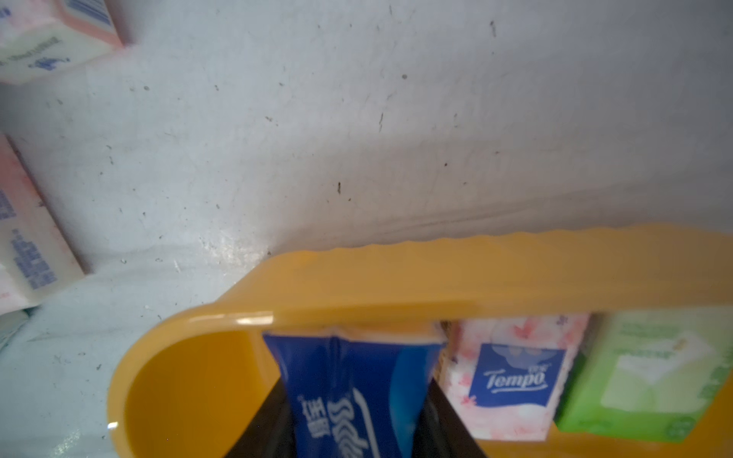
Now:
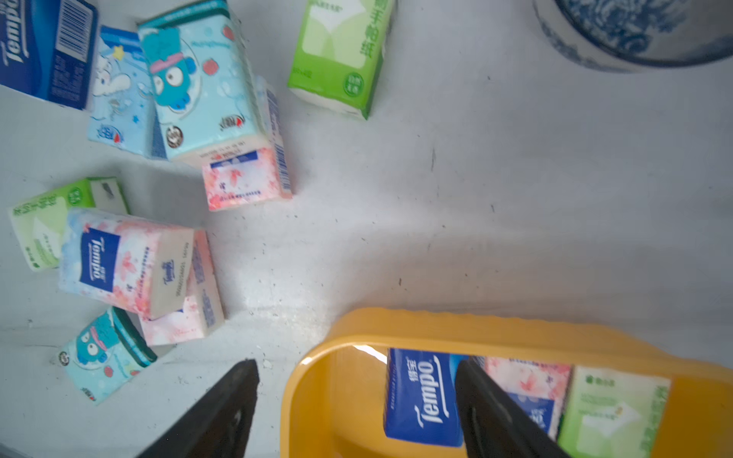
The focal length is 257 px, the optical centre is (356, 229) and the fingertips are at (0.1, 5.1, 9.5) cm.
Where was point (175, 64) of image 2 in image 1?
out of view
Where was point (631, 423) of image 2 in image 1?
[694, 361]
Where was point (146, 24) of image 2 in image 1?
out of view
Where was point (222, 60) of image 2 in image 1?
out of view
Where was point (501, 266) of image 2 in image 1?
[503, 145]
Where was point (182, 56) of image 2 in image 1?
out of view
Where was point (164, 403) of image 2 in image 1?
[49, 388]
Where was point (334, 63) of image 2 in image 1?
out of view
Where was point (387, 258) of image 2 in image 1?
[315, 149]
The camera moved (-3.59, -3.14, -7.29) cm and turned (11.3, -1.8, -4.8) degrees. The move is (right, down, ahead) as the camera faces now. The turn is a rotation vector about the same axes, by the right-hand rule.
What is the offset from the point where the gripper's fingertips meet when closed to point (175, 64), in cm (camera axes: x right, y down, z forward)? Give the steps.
In image 1: out of view, so can't triangulate
Depth by eye ≈ 13.8 cm
Right of the camera ≈ -9.7 cm
Down from the camera ≈ -8.3 cm
Offset = (right, down, depth) − fingertips = (-9.7, -8.3, 13.8) − (0.1, 5.1, 9.5) = (-9.8, -13.4, 4.3) cm
Would the fingertips close on that exact spot? no
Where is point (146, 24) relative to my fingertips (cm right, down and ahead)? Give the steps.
In image 1: out of view, so can't triangulate
Depth by eye ≈ 14.0 cm
Right of the camera ≈ -11.5 cm
Down from the camera ≈ -10.4 cm
Offset = (right, down, depth) − fingertips = (-11.5, -10.4, 14.0) − (0.1, 5.1, 9.5) = (-11.6, -15.5, 4.5) cm
Would the fingertips close on that exact spot? no
